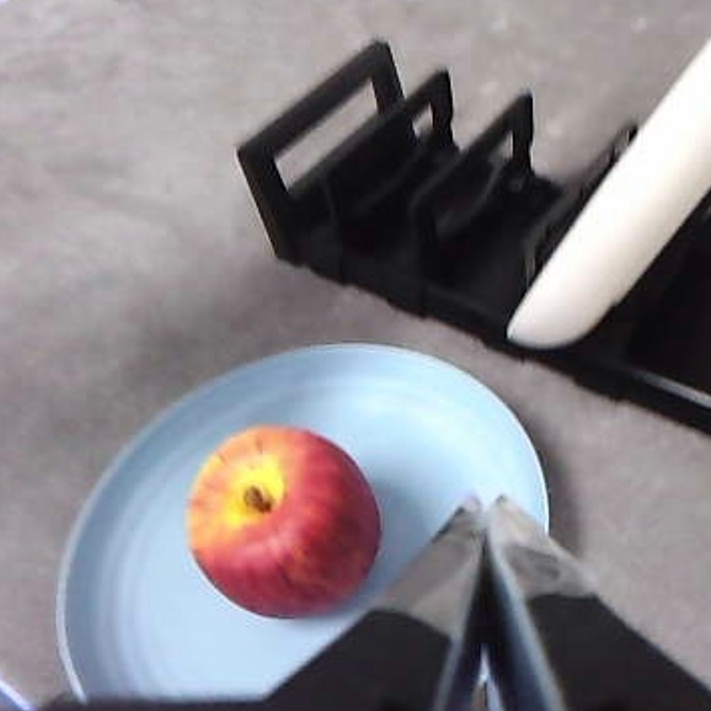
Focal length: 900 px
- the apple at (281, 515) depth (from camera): 32.5 centimeters
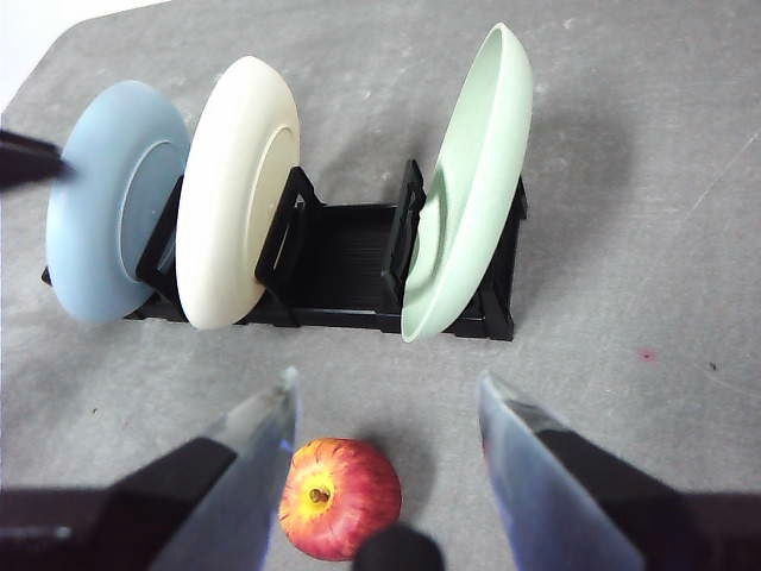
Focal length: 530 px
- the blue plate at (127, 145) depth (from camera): 37.7 centimeters
